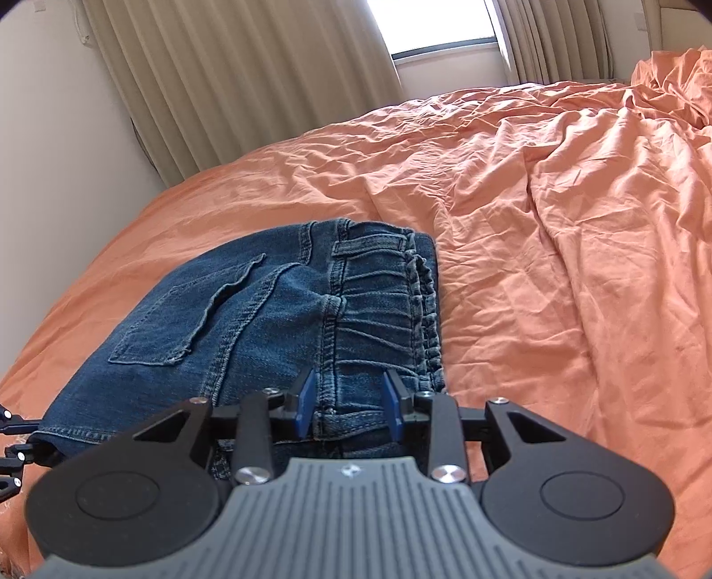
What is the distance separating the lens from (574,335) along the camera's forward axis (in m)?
0.164

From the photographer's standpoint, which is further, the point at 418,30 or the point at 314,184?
the point at 418,30

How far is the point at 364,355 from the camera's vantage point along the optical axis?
16.4 cm

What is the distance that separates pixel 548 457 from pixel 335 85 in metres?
1.558

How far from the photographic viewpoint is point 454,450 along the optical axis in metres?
0.064

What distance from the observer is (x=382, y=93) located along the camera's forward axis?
1.256m

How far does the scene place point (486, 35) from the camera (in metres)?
1.179

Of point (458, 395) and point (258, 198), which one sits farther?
point (258, 198)

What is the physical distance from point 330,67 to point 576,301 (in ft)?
4.839

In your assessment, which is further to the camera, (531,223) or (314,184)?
(314,184)

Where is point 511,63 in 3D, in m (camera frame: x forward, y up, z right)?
(1.095, 1.066, 0.709)

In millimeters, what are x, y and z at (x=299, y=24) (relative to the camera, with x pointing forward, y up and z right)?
(1069, 1208, -252)

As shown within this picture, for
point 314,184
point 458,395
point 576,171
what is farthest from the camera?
point 314,184

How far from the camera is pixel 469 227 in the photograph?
285 millimetres

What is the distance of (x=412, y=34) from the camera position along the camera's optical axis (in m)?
1.230

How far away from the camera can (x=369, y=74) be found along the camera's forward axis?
119.3cm

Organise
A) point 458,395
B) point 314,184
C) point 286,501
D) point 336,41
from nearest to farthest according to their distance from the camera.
point 286,501, point 458,395, point 314,184, point 336,41

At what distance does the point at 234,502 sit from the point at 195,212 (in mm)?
693

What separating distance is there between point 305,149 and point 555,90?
0.692m

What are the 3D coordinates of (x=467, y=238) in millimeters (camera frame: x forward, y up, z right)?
(272, 52, 97)

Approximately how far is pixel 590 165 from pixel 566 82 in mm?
673

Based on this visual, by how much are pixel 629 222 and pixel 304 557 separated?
1.077 ft

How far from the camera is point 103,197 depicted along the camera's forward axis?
3.954 ft
